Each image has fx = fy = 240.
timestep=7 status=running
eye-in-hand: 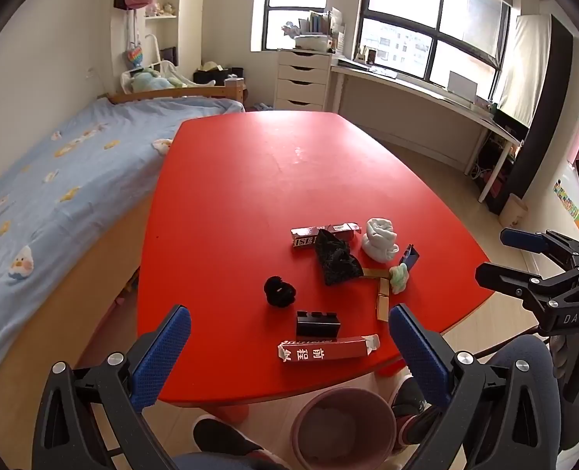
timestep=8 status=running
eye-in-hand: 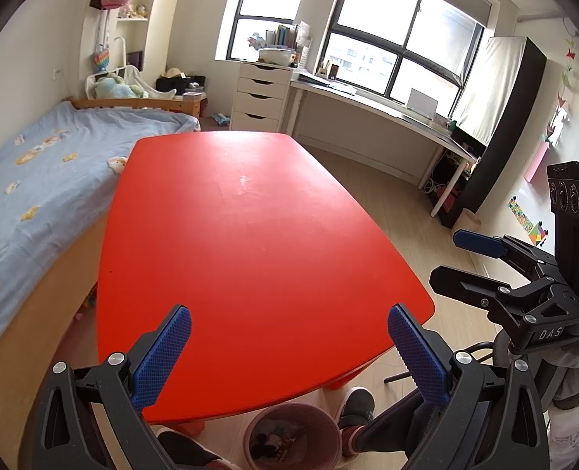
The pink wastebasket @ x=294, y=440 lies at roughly 47.5 centimeters from the camera.
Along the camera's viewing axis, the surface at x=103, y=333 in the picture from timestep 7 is 58.0 centimeters out.
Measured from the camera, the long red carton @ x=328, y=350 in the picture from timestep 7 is 19.1 centimeters away.
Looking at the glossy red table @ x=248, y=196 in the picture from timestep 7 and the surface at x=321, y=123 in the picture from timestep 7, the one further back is the surface at x=321, y=123 in the picture from timestep 7.
